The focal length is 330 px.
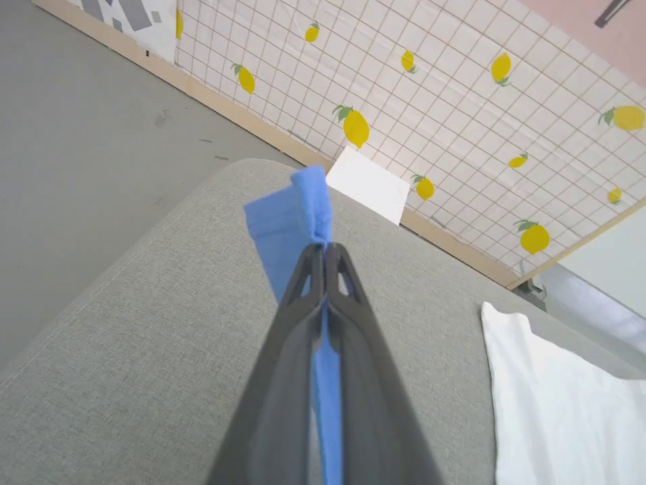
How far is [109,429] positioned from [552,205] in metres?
1.01

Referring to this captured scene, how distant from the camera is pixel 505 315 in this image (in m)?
0.44

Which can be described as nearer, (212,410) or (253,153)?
(212,410)

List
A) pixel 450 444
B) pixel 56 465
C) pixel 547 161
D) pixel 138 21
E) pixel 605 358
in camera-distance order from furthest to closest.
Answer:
pixel 138 21 → pixel 547 161 → pixel 605 358 → pixel 450 444 → pixel 56 465

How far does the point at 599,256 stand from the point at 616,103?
0.63 metres

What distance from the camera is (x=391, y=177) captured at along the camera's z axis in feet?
3.13

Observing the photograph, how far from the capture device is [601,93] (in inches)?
26.65

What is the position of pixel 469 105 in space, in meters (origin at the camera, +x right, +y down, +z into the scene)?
(0.345, -0.325, 0.780)

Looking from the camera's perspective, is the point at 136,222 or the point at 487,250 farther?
the point at 487,250

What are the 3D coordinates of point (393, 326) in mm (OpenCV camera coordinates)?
(79, 93, 377)

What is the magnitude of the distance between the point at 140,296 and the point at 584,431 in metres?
0.51

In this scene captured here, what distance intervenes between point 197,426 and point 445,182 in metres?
0.87

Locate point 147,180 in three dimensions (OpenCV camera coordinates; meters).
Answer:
(-0.446, -0.159, 0.815)

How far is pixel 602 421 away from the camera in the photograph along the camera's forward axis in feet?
1.34

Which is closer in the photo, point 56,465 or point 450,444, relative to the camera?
point 56,465

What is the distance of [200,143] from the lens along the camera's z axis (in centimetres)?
96.1

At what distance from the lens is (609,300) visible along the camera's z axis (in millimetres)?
1221

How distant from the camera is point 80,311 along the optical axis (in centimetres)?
26.9

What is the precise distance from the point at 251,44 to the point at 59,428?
913 mm

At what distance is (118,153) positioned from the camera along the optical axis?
2.724ft

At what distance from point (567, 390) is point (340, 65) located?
788 millimetres

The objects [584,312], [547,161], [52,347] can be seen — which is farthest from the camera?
[584,312]

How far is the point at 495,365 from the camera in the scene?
385 mm
